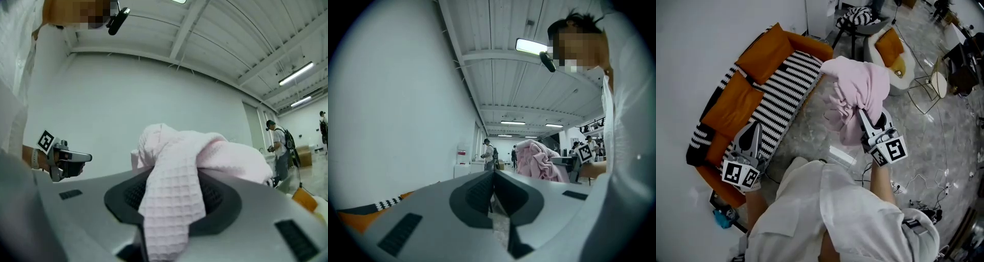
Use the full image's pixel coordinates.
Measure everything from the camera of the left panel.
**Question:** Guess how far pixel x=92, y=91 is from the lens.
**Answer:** Around 3.6 feet.

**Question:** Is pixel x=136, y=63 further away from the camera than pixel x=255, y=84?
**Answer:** No.

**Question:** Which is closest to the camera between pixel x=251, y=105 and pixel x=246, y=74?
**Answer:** Looks like pixel x=246, y=74.

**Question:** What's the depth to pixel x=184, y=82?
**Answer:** 5.0 feet.

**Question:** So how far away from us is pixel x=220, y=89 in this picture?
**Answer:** 5.8 feet, roughly.

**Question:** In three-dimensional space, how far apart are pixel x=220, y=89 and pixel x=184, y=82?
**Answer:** Looks like 3.1 feet.

